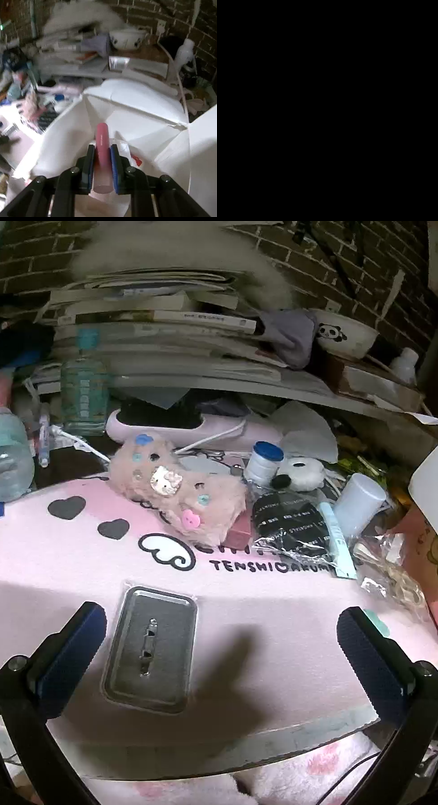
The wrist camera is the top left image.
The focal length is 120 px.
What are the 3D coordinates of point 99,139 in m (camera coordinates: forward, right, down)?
(0.131, -0.010, 0.036)

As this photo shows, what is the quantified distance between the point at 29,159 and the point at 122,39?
0.324m

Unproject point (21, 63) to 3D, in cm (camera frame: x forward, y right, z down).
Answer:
(35.1, -35.5, -19.7)

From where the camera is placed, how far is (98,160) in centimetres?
10.8

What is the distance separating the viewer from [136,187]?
0.192ft

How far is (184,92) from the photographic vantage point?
24.5 cm

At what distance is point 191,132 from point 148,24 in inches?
21.68

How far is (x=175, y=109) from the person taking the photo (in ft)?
0.450

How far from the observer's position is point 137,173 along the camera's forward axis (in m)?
0.074

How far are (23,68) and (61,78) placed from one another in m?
0.201

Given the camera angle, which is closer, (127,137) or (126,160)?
(126,160)

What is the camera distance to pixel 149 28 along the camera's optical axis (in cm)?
43.5

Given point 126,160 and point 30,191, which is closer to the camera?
point 30,191

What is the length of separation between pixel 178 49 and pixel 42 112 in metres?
0.473

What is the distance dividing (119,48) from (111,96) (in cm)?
21.5

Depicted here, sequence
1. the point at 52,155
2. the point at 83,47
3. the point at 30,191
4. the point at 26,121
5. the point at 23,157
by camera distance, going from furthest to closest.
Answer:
the point at 83,47 > the point at 26,121 > the point at 23,157 > the point at 52,155 > the point at 30,191

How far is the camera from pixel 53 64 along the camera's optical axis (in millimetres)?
362

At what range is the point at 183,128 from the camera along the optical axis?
11.8 cm

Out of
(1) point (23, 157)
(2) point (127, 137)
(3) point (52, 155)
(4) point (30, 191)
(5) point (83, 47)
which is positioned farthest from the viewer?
(5) point (83, 47)

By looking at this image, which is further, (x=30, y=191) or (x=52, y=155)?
(x=52, y=155)

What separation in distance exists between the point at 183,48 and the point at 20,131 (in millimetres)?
561

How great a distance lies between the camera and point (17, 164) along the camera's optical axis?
188 millimetres

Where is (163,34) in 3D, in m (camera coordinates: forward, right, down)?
(0.419, 0.268, -0.360)
